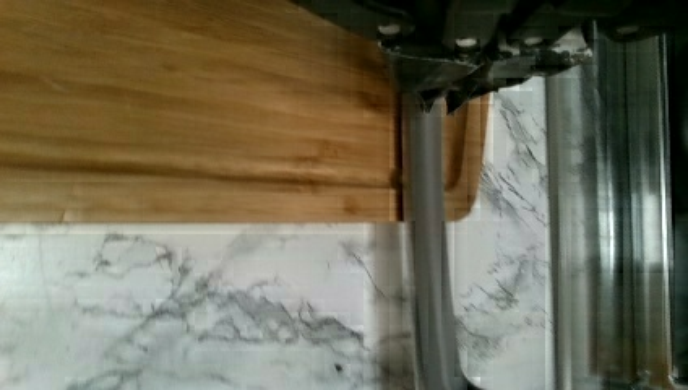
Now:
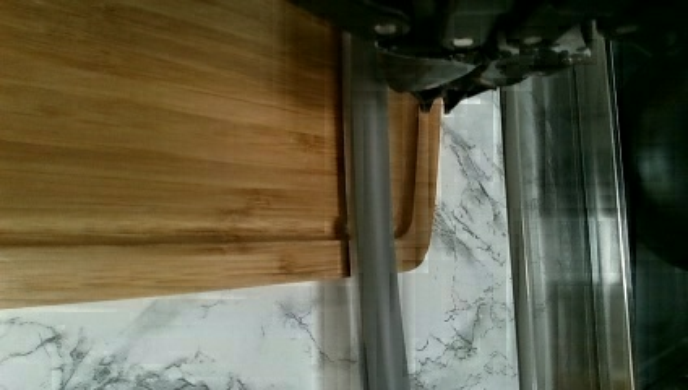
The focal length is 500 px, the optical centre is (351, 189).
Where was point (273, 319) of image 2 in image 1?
[337, 255]
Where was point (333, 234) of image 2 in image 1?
[390, 184]
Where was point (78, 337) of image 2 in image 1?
[184, 255]
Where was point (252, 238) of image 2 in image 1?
[323, 182]
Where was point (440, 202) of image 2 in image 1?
[488, 162]
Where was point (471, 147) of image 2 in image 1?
[520, 112]
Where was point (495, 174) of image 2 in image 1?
[543, 139]
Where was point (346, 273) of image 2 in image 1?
[400, 218]
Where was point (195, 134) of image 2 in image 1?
[279, 90]
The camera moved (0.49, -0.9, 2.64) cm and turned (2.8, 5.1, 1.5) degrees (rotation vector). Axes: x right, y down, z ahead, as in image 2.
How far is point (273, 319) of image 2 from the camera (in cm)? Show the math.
Match in image 1: (337, 255)
Lens distortion: small
With the camera's turn undone = (337, 255) rotated by (-2.8, -5.1, -1.5) degrees = (294, 281)
Shift in y = 281 - 319 = -38 px
Pixels from centre = 281 - 189 = 92 px
Depth = (focal length * move down - pixels from centre * move ahead) / shift = (500 * (-0.9) - 92 * 2.64) / (-38) = (-450 - 242.88) / (-38) = -692.88 / (-38) = 18.2 cm
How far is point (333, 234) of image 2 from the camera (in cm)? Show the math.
Match in image 1: (390, 184)
Lens distortion: small
With the camera's turn undone = (390, 184) rotated by (-2.8, -5.1, -1.5) degrees = (346, 208)
Shift in y = 208 - 234 = -26 px
Pixels from centre = 208 - 189 = 19 px
Depth = (focal length * move down - pixels from centre * move ahead) / shift = (500 * (-0.9) - 19 * 2.64) / (-26) = (-450 - 50.16) / (-26) = -500.16 / (-26) = 19.2 cm
